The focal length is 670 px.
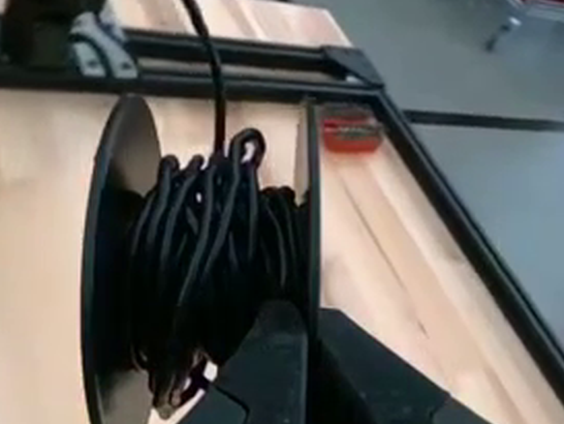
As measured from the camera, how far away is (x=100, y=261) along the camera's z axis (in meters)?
0.113

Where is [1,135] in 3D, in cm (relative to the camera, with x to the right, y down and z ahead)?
(-21.3, -5.8, 49.5)

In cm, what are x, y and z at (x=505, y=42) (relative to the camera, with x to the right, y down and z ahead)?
(104.4, -79.8, 321.5)

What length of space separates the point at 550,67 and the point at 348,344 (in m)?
3.464

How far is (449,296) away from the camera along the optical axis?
0.598m

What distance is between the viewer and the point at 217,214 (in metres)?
0.122

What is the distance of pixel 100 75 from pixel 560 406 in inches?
18.72

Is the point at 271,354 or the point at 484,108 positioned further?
the point at 484,108

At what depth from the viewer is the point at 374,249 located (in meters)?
0.597

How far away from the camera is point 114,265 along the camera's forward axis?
118mm

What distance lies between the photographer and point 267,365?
81 mm

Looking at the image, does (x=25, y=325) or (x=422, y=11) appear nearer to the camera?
(x=25, y=325)

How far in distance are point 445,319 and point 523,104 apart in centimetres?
249.1

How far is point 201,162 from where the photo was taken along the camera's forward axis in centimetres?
13.0

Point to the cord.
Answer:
(197, 265)

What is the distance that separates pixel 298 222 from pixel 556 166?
2.710 metres

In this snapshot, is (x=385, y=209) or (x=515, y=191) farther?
(x=515, y=191)

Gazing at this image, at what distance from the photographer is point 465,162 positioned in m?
2.351
